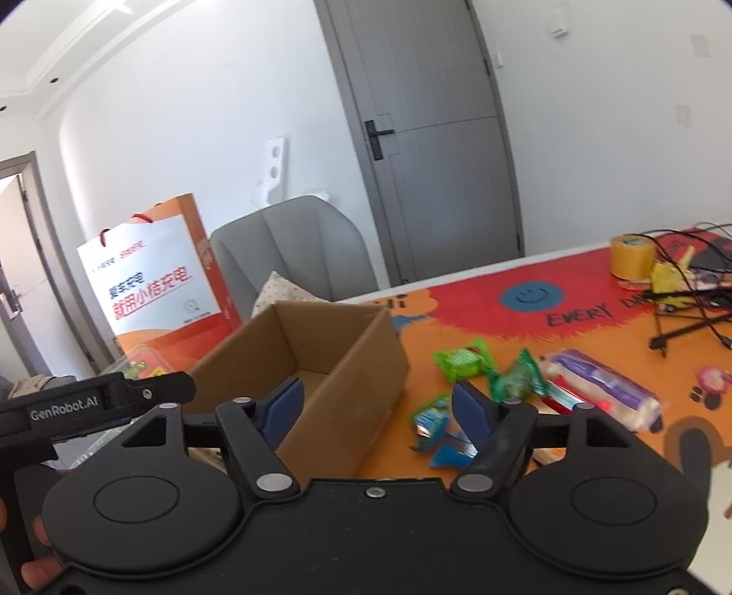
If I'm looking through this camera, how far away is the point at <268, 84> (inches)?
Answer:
62.7 in
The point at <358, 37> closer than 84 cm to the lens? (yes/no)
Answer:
no
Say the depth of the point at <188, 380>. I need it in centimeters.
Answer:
17.0 cm
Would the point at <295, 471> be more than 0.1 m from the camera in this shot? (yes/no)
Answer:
yes
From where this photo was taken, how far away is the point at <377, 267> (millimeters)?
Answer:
2077 mm
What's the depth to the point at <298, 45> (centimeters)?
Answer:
149.3 cm
